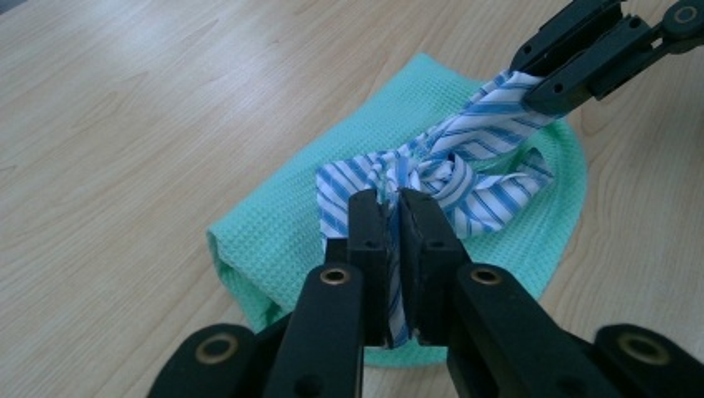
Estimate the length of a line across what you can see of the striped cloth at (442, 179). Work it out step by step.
Actual span: about 4.8 cm
Opposite edges: (420, 136), (471, 234)
Span in pixels = sqrt((471 - 420)^2 + (234 - 136)^2) = 110 px
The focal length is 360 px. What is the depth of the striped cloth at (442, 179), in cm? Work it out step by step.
Distance = focal length * actual span / span in pixels = 360 * 4.8 / 110 = 15.7 cm
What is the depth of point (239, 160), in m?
0.21
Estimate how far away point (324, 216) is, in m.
0.15
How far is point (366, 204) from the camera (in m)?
0.10
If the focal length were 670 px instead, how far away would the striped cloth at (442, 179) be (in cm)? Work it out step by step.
Distance = focal length * actual span / span in pixels = 670 * 4.8 / 110 = 29.2 cm
